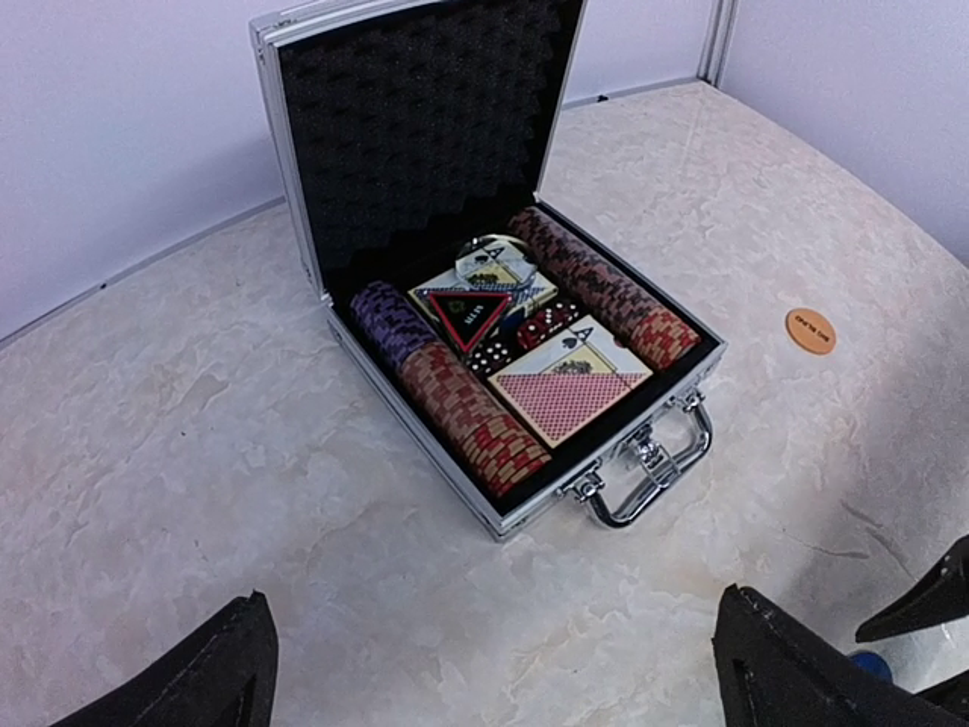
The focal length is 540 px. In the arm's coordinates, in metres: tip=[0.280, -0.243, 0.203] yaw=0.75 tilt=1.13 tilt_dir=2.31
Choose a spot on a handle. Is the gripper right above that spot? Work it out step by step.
Handle: pixel (663, 468)
Going straight down, the gripper lands at: (486, 690)
Gap right in the image ≈ 0.110 m
Gap up in the image ≈ 0.123 m
Image right, in the arm's axes = (cos(yaw), sin(yaw)) = (cos(0.75), sin(0.75)) = (0.732, 0.682)
Image up, in the arm's axes = (-sin(yaw), cos(yaw)) = (-0.682, 0.732)
Move = gap right × image right + gap up × image up = 0.110 × (0.732, 0.682) + 0.123 × (-0.682, 0.732) = (-0.003, 0.165) m
Target = tip + move = (0.280, -0.243) + (-0.003, 0.165) = (0.277, -0.078) m
Distance to move = √((-0.003)² + 0.165²) = 0.165 m
Lined up (within 0.02 m)? 0.165 ≥ 0.02, so no
